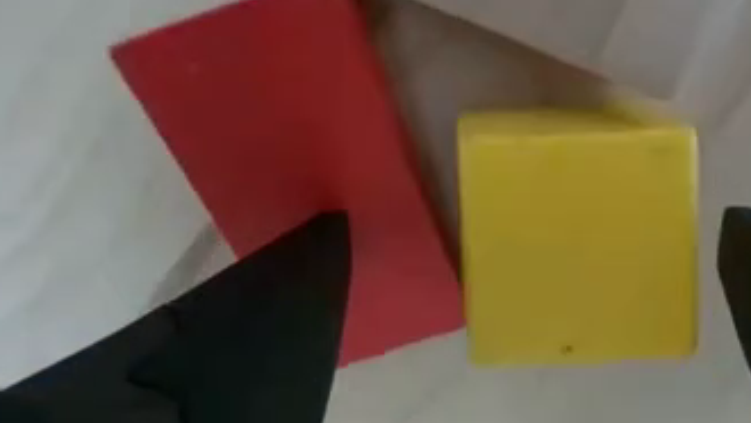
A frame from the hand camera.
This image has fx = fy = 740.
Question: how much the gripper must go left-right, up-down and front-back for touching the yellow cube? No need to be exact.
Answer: right by 4 mm, up by 18 mm, back by 15 mm

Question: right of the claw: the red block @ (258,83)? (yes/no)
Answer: no

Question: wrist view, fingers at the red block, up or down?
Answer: up

